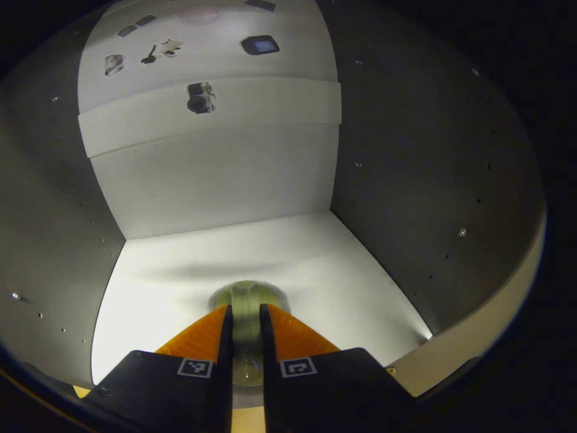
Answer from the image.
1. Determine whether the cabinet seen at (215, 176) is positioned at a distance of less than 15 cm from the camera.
No
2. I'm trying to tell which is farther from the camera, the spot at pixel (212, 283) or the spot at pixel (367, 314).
The spot at pixel (212, 283)
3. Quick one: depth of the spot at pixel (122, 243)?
24.1 cm
